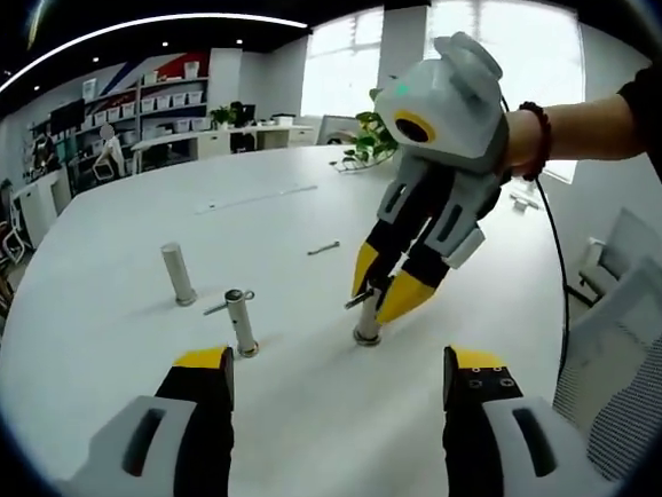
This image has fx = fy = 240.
Along the optical axis, pixel x=346, y=119 is offset behind the loose cotter pin at x=322, y=249 by 166.2 cm.
The depth at pixel x=373, y=61 is 253.0 cm.
Between pixel x=392, y=107 and pixel x=157, y=80, the one lying at greater depth is pixel x=157, y=80.
Of pixel x=507, y=188 and pixel x=483, y=313, the camera is closer to pixel x=483, y=313.
